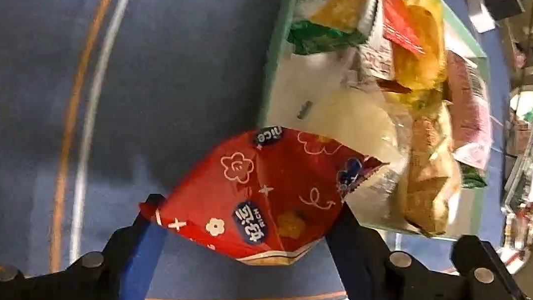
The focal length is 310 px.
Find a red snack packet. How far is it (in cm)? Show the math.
Pixel: (267, 192)
Edge pixels: (228, 255), (285, 128)
Apparent size = √((285 − 228)² + (255 − 128)²) = 139 px
Actual size ≈ 4.8 cm
Depth = focal length × actual size ÷ apparent size = 310 × 4.8 ÷ 139 = 10.7 cm
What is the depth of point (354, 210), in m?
0.18
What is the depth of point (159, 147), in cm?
14.9
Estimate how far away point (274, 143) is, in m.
0.10
